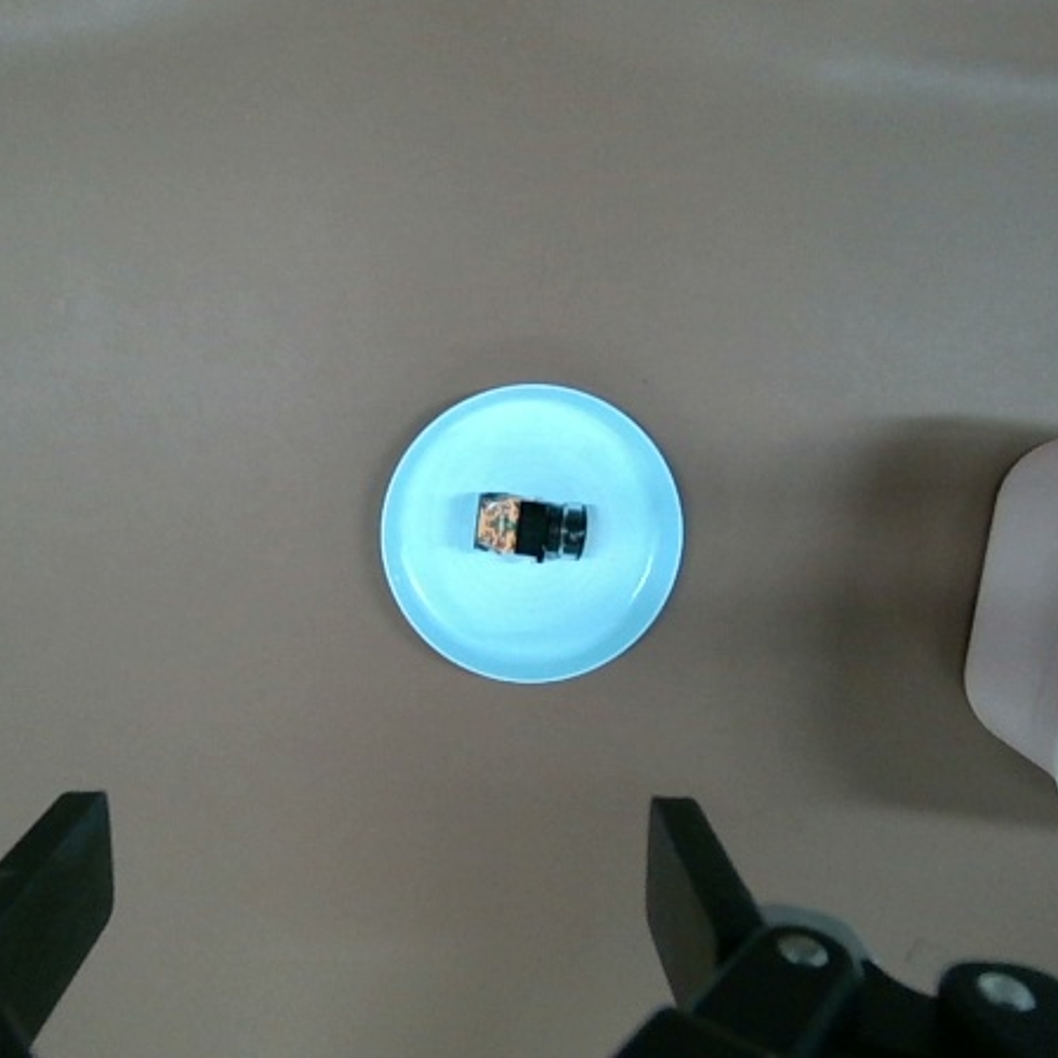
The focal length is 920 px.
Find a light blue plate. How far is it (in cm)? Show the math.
Location: (510, 616)
Opposite edges: (382, 533), (682, 533)
Apparent size = 682 − 382 = 300 px
True size ≈ 18.6 cm
Distance from the camera = focal length × true size / apparent size = 920 × 18.6 / 300 = 57.0 cm
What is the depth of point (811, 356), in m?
0.57
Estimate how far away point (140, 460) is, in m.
0.58
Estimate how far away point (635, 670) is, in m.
0.59
